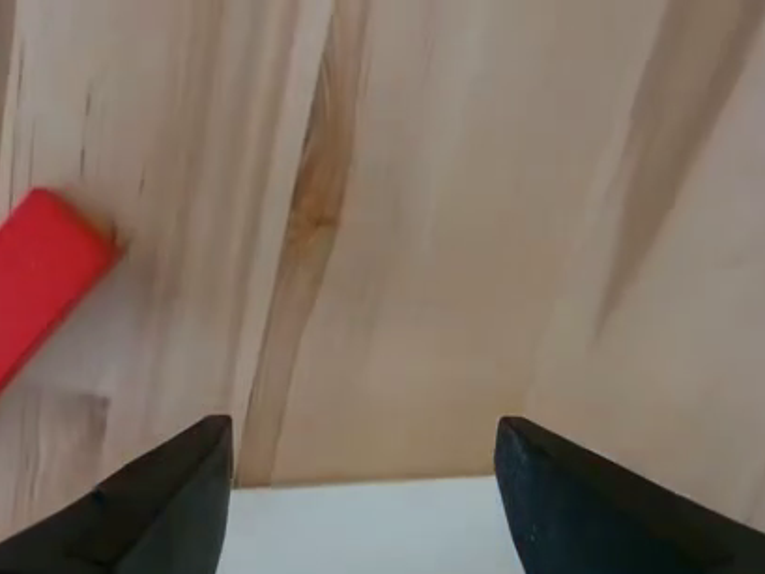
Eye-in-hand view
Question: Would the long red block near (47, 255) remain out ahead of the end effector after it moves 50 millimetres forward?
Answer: Yes

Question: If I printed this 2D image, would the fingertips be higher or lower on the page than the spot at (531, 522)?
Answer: Higher

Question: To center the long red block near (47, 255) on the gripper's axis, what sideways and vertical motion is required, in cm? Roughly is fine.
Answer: left 9, then up 2

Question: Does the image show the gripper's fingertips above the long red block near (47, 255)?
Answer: No

